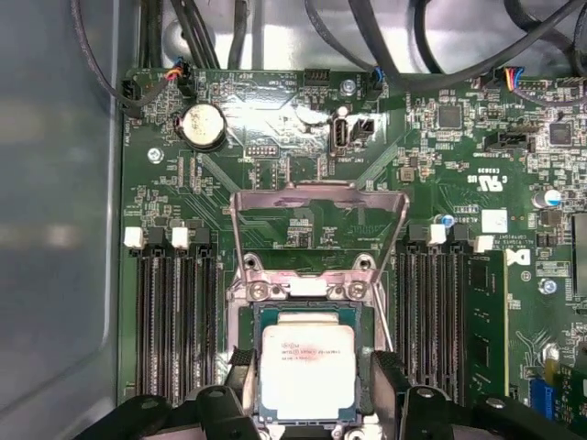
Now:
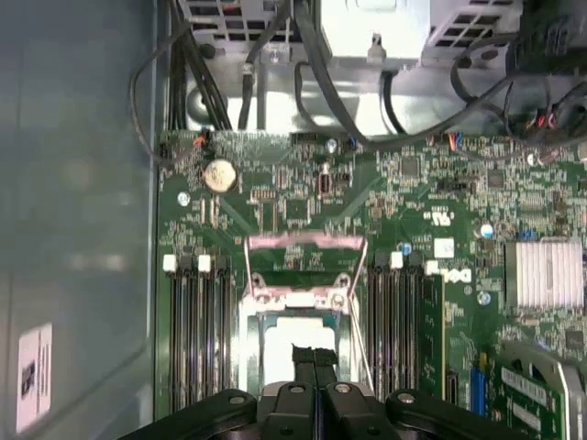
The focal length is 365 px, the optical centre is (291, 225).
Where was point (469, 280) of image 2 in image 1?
[527, 262]
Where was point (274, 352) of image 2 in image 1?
[274, 357]
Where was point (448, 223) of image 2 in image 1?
[499, 188]
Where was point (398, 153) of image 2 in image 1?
[434, 99]
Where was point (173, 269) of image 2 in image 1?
[139, 246]
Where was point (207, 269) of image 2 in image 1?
[184, 246]
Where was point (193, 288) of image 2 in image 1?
[166, 271]
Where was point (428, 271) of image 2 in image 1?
[480, 249]
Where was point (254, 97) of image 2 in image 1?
[249, 33]
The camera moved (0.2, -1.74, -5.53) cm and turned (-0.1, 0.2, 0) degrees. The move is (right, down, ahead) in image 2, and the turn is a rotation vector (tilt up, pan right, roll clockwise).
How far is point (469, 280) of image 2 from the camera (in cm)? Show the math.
Same point in image 1: (527, 262)
Lens distortion: small
Without the rotation = (527, 262) rotated by (0.1, -0.2, 0) degrees = (525, 261)
Disparity in x = 525 - 469 = 56 px
Pixels from centre = 525 - 291 = 234 px
Depth = (focal length · move right - pixels from centre · move ahead) / disparity = (365 · 0.2 - 234 · (-5.53)) / 56 = (73 - (-1294.02)) / 56 = 1367.02 / 56 = 24.4 cm
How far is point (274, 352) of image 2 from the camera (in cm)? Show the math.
Same point in image 1: (274, 357)
Lens distortion: small
Without the rotation = (274, 357) rotated by (0.1, -0.2, 0) degrees = (273, 356)
Disparity in y = 356 - 352 = 4 px, too small to triangulate
Estimated depth ≈ 22.4 cm
